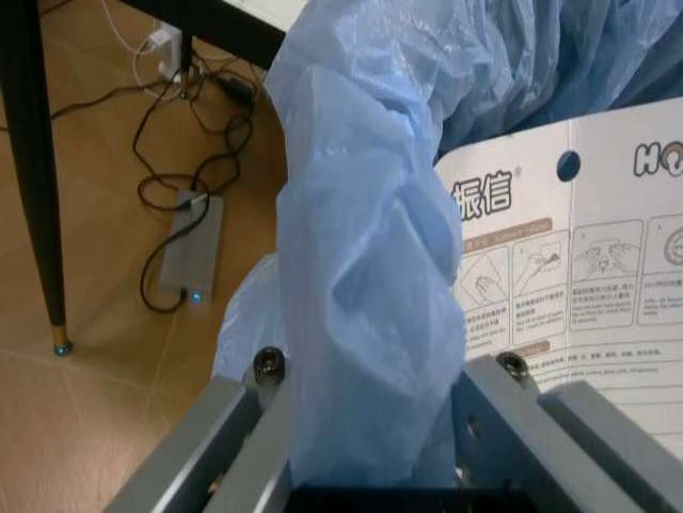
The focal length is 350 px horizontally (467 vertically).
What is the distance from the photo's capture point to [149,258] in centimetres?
97.0

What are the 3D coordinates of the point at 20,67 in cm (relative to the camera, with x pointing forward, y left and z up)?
(42.9, 39.8, 18.4)

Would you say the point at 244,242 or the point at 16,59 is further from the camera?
the point at 244,242

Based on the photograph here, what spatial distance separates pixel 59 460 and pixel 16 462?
70 mm

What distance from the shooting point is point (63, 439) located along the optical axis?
0.741 meters

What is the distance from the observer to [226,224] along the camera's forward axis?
1098 mm

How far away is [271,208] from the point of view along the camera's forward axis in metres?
1.178

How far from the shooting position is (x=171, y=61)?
4.054ft

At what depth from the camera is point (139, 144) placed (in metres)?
1.111

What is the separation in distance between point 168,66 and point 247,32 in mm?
1141

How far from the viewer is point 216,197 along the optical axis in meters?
1.117

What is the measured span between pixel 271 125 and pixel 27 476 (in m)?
1.031

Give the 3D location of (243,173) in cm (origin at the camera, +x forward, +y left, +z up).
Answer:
(120.4, 33.5, 23.4)

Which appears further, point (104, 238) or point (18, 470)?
point (104, 238)

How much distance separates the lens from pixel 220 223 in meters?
1.072

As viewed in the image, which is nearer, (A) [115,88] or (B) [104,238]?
(B) [104,238]

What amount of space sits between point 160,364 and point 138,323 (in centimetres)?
10.5

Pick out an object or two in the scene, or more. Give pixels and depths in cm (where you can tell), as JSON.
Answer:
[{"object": "power strip", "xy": [192, 245], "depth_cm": 101.2}, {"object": "flat white packet", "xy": [576, 266]}]
